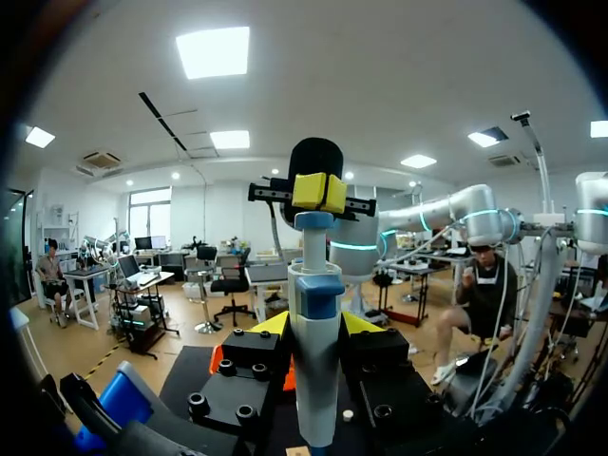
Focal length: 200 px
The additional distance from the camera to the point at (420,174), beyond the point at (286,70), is 3.36 meters.
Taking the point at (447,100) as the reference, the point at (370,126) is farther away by 1.03 meters.
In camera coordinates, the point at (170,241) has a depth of 4.46 meters.
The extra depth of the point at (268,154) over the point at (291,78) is 2.09 meters.
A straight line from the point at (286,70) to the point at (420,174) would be 4.59 meters long.
